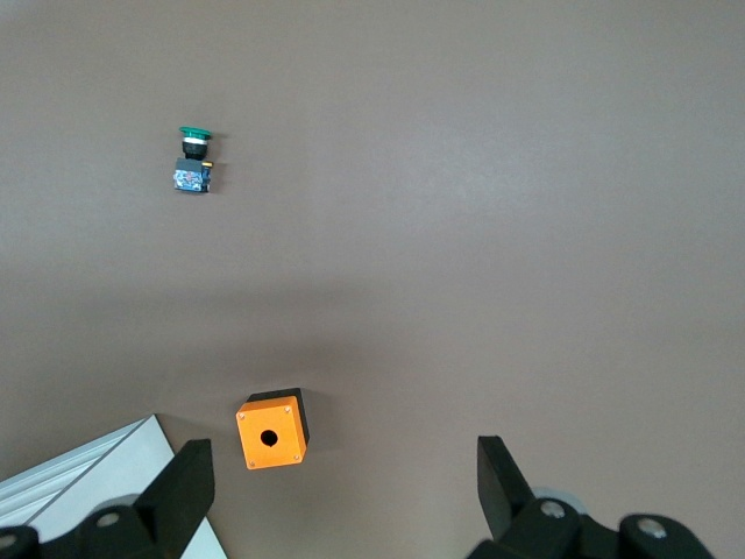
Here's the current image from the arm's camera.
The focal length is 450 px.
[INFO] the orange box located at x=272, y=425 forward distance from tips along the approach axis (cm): 39
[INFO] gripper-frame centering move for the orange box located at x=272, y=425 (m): left by 0.11 / down by 0.17
